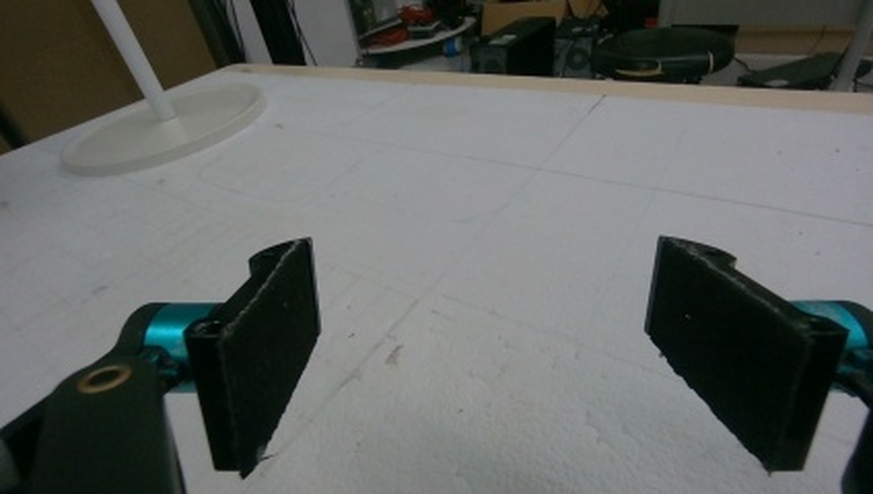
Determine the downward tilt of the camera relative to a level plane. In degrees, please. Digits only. 37
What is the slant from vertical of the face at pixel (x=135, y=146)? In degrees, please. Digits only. 89
